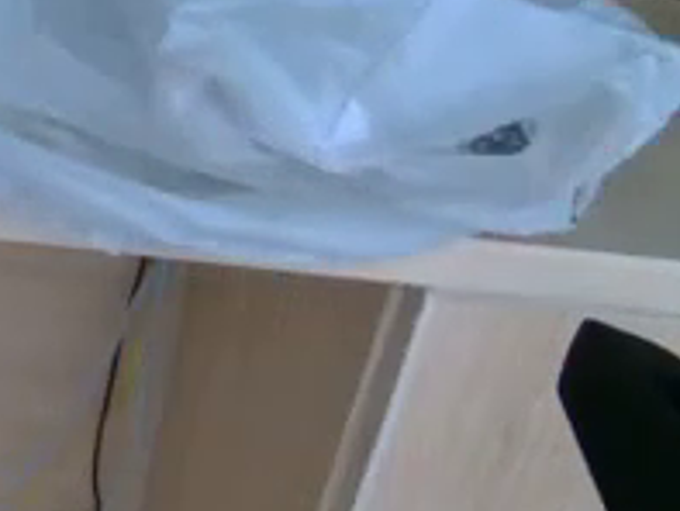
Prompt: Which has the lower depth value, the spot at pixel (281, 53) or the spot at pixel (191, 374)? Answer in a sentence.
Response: That's the spot at pixel (281, 53).

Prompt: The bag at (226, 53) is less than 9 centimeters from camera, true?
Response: no

